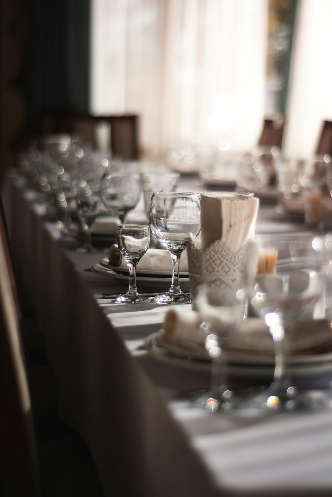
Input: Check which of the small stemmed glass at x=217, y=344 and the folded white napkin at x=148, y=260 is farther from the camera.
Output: The folded white napkin.
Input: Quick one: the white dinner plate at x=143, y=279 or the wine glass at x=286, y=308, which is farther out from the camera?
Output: The white dinner plate.
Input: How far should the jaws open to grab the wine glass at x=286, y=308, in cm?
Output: 6.7 cm.
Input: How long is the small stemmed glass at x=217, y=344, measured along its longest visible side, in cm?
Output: 11.9 cm.
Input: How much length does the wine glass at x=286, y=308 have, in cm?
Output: 18.0 cm.
